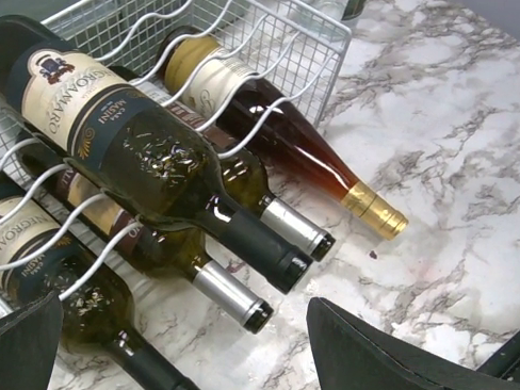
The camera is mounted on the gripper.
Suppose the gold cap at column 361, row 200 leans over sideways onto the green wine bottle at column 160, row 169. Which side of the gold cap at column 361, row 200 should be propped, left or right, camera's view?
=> left
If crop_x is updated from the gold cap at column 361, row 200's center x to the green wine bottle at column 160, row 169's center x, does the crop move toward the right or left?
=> left
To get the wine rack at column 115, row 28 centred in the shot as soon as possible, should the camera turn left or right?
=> left
